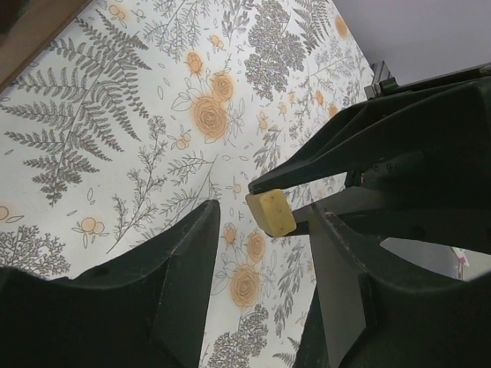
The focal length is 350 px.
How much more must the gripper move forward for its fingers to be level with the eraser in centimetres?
Around 0.8cm
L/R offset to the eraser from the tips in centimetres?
Right 0.4cm
